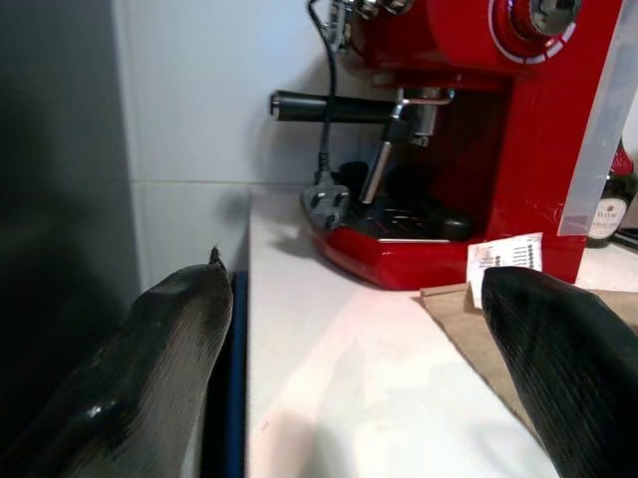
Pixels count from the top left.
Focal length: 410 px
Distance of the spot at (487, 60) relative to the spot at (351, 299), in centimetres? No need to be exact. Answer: Somewhere around 20 cm.
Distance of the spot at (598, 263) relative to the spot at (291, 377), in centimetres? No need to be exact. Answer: Somewhere around 40 cm.
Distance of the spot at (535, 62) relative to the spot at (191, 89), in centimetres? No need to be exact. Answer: Somewhere around 35 cm.
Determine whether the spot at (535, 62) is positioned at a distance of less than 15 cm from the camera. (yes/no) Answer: No.
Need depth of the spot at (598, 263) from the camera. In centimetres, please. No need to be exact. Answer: Maybe 45 cm.
